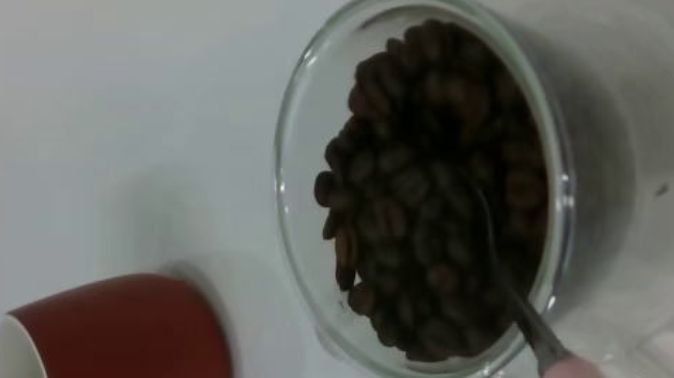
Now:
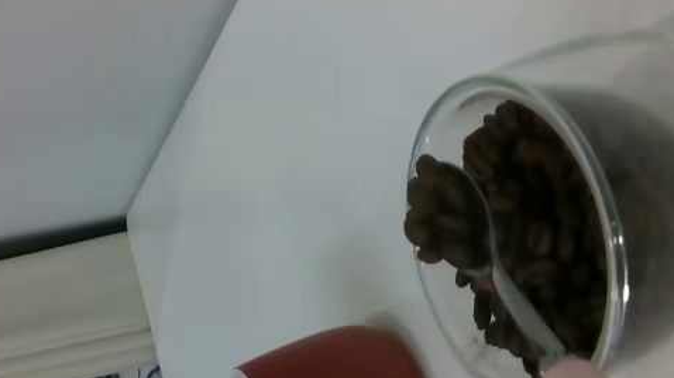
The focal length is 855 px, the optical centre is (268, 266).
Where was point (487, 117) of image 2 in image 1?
[391, 41]
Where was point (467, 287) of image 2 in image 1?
[332, 241]
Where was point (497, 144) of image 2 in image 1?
[403, 75]
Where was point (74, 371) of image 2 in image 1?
out of view
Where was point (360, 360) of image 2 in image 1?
[157, 313]
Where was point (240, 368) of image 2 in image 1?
[13, 314]
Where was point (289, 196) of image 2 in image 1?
[76, 120]
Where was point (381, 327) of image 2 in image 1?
[179, 278]
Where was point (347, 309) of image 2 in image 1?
[137, 254]
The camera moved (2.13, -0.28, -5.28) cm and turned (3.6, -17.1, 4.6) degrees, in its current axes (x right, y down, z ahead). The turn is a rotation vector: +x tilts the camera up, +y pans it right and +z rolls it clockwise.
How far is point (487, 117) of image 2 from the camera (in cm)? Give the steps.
In image 1: (391, 41)
Lens distortion: small
With the camera's turn undone = (391, 41) rotated by (-3.6, 17.1, -4.6) degrees = (649, 60)
Parallax in x = 649 - 487 = 162 px
Pixels from centre = 649 - 268 = 381 px
Depth = (focal length * move right - pixels from centre * move ahead) / parallax = (855 * 2.13 - 381 * (-5.28)) / 162 = (1821.15 - (-2011.68)) / 162 = 3832.83 / 162 = 23.7 cm
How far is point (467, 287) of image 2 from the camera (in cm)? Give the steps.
In image 1: (332, 241)
Lens distortion: small
With the camera's turn undone = (332, 241) rotated by (-3.6, 17.1, -4.6) degrees = (602, 279)
Parallax in x = 602 - 467 = 135 px
Pixels from centre = 602 - 268 = 334 px
Depth = (focal length * move right - pixels from centre * move ahead) / parallax = (855 * 2.13 - 334 * (-5.28)) / 135 = (1821.15 - (-1763.52)) / 135 = 3584.67 / 135 = 26.6 cm
